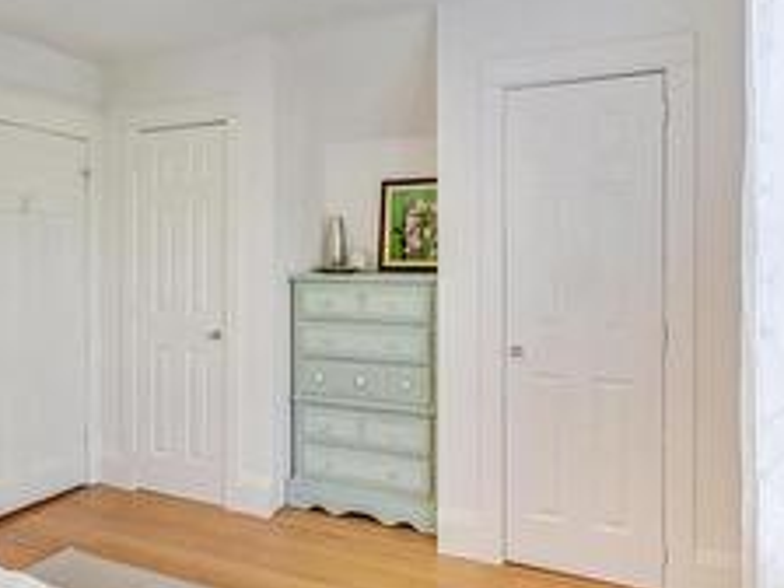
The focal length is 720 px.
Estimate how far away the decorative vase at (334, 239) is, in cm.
391.0
